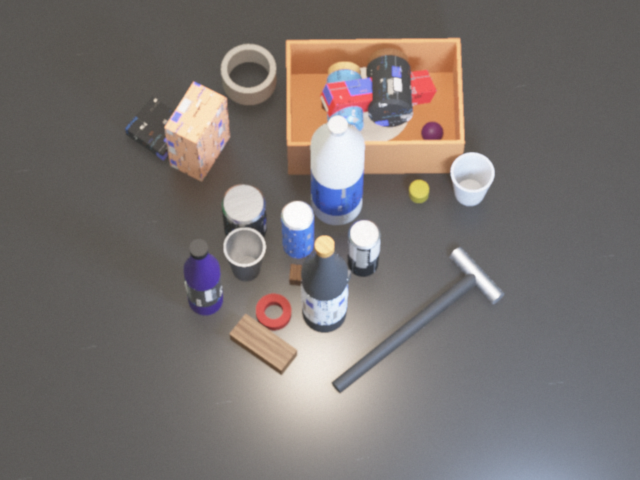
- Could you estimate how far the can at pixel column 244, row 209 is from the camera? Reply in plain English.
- The depth is 12.1 feet.
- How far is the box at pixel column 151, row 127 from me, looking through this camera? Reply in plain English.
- It's 12.5 feet away.
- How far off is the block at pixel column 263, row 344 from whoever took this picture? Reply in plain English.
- About 12.0 feet.
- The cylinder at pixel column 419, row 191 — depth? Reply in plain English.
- The depth is 12.4 feet.
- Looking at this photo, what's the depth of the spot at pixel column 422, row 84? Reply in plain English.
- Somewhere near 12.4 feet.
